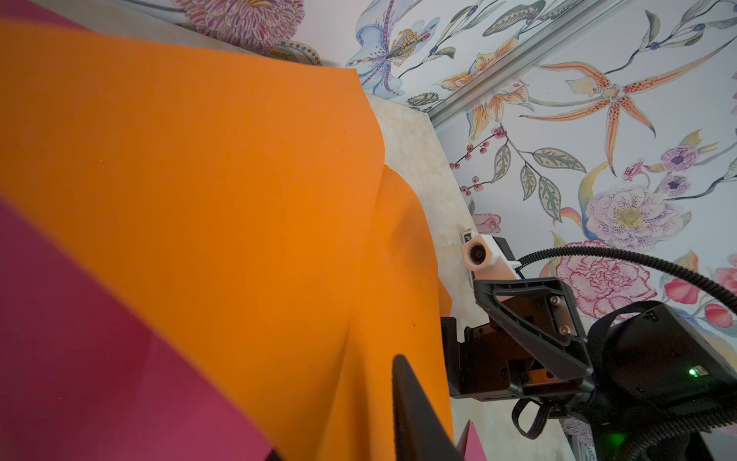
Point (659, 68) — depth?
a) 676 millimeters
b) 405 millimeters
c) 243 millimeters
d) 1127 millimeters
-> b)
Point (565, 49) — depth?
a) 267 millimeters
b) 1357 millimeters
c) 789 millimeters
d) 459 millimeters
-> d)
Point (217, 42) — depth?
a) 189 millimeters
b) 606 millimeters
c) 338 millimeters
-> a)
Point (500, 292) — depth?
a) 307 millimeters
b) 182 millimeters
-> b)
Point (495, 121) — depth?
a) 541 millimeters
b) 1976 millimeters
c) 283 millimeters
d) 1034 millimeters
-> a)
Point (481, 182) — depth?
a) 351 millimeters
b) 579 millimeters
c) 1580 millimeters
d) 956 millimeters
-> b)
